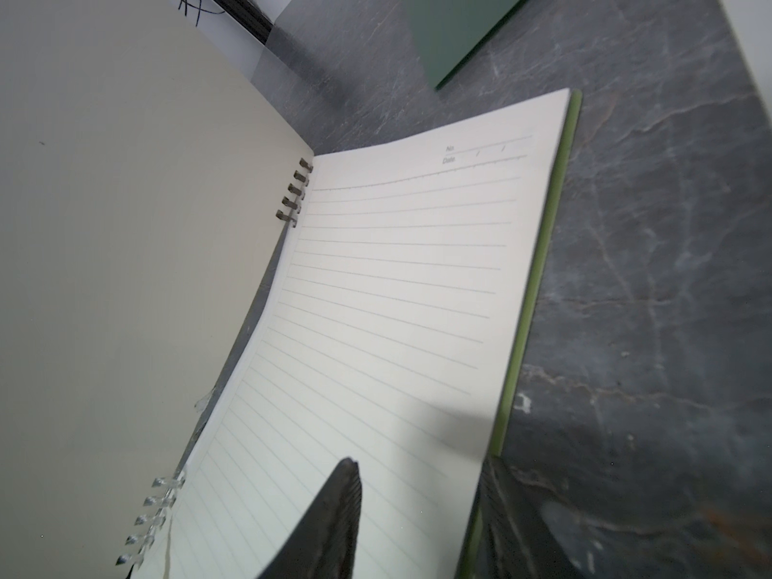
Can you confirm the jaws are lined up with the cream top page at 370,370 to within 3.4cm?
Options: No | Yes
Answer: Yes
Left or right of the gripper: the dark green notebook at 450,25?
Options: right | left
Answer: right
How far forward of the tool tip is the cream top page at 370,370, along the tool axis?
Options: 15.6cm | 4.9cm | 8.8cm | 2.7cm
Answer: 4.9cm
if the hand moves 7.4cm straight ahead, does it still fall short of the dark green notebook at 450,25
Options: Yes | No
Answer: Yes
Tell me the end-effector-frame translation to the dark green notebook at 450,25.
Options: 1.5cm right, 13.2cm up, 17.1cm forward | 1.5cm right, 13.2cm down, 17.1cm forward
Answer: 1.5cm right, 13.2cm up, 17.1cm forward
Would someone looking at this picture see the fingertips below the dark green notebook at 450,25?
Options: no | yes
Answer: yes
